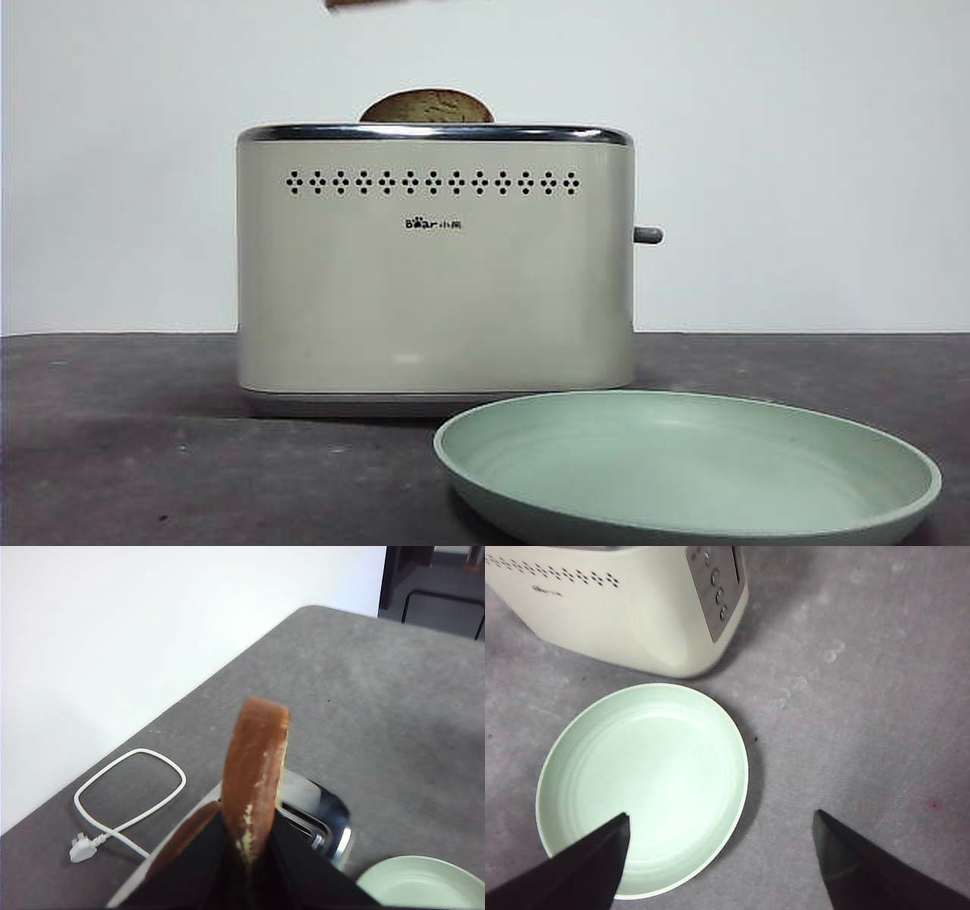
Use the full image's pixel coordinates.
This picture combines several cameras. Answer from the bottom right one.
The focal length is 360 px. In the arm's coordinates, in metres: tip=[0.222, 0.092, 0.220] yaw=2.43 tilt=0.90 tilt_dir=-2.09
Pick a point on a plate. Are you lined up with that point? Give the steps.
Plate: pixel (643, 778)
Spot straight below the gripper: (775, 888)
Gap right in the image ≈ -0.119 m
Gap up in the image ≈ 0.100 m
Image right, in the arm's axes = (cos(yaw), sin(yaw)) = (cos(2.43), sin(2.43)) = (-0.757, 0.653)
Image up, in the arm's axes = (-sin(yaw), cos(yaw)) = (-0.653, -0.757)
Move = gap right × image right + gap up × image up = -0.119 × (-0.757, 0.653) + 0.100 × (-0.653, -0.757) = (0.025, -0.153) m
Target = tip + move = (0.222, 0.092) + (0.025, -0.153) = (0.247, -0.061) m
Distance to move = √(0.025² + (-0.153)²) = 0.155 m
Lined up (within 0.02 m)? 0.155 ≥ 0.02, so no
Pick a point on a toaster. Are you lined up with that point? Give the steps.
Toaster: pixel (620, 610)
Spot straight below the gripper: (775, 888)
Gap right in the image ≈ -0.101 m
Gap up in the image ≈ 0.195 m
Image right, in the arm's axes = (cos(yaw), sin(yaw)) = (cos(2.43), sin(2.43)) = (-0.757, 0.653)
Image up, in the arm's axes = (-sin(yaw), cos(yaw)) = (-0.653, -0.757)
Move = gap right × image right + gap up × image up = -0.101 × (-0.757, 0.653) + 0.195 × (-0.653, -0.757) = (-0.051, -0.214) m
Target = tip + move = (0.222, 0.092) + (-0.051, -0.214) = (0.171, -0.122) m
Distance to move = √((-0.051)² + (-0.214)²) = 0.220 m
Lined up (within 0.02 m)? 0.220 ≥ 0.02, so no
